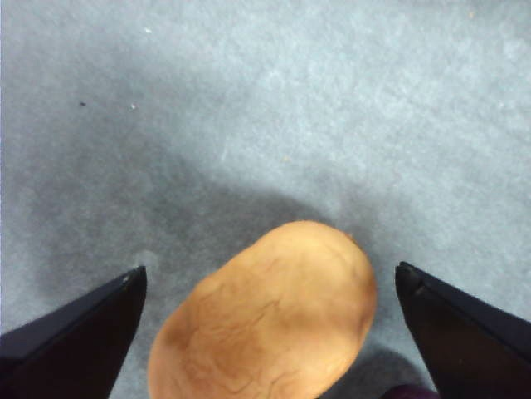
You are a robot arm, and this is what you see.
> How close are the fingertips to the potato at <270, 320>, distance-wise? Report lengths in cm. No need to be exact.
The gap from the gripper tips to the potato at <270, 320> is around 2 cm.
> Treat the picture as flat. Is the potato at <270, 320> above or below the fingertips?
In the picture, the potato at <270, 320> is below the fingertips.
